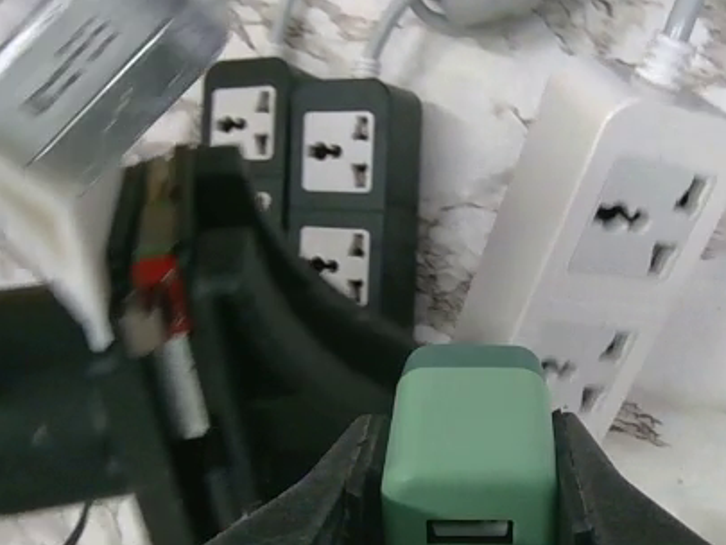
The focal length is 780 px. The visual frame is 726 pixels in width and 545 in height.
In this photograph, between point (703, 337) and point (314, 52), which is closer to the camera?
point (703, 337)

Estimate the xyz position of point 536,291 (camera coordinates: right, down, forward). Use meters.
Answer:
(0.045, 0.005, 0.199)

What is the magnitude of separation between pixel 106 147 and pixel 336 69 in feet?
0.87

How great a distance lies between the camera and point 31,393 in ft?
0.60

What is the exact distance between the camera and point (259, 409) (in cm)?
18.5

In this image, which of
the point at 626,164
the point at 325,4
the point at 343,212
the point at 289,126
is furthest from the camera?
the point at 325,4

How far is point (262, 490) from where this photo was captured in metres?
0.19

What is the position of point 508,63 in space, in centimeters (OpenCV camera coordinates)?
(6.7, -9.5, 35.6)

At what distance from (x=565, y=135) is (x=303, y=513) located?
0.417 ft

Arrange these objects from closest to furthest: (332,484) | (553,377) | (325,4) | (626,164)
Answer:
(332,484) < (626,164) < (553,377) < (325,4)

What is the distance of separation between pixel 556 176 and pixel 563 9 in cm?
18.5

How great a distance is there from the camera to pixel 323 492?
0.337ft

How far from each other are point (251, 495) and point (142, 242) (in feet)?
0.21

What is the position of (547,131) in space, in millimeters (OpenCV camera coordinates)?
(47, -36, 196)

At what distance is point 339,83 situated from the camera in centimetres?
34.6

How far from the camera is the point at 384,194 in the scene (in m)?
0.34

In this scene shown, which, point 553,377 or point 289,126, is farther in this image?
point 289,126

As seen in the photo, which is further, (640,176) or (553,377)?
(553,377)

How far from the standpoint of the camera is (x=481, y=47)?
363 millimetres

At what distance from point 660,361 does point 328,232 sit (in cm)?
15.4

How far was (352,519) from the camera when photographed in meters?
0.10

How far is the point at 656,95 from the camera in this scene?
0.18 metres
